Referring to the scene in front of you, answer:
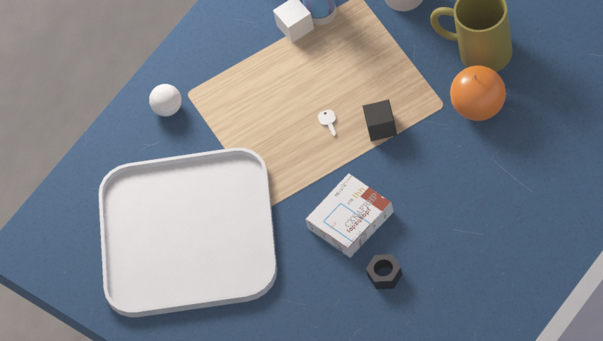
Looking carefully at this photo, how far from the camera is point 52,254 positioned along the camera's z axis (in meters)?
3.468

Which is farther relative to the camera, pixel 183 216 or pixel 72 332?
pixel 72 332

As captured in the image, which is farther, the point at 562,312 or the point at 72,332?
the point at 72,332

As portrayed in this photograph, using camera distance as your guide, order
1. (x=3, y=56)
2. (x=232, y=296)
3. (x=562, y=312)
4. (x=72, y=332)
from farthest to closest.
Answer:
(x=72, y=332) → (x=3, y=56) → (x=232, y=296) → (x=562, y=312)

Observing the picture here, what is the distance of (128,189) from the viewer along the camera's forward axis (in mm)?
3501

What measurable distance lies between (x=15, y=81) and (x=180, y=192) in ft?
1.702

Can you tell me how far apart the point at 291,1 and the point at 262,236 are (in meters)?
0.348

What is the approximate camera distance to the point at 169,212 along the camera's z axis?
3473 millimetres

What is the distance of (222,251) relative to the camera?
3.432m

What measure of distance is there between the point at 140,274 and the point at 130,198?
0.117 m

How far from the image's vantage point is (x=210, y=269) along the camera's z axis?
3420mm

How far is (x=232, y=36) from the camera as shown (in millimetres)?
3611

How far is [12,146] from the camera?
3987mm

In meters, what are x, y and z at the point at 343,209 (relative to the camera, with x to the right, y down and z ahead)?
(0.054, 0.050, 3.414)

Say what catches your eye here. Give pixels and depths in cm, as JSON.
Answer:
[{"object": "mug", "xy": [478, 32], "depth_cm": 344.1}, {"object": "tray", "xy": [186, 232], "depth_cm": 345.4}]

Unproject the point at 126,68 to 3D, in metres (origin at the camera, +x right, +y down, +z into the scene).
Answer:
(-0.273, -0.159, 4.161)

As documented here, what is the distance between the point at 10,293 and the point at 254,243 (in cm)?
86.0

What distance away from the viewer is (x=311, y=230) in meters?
3.431
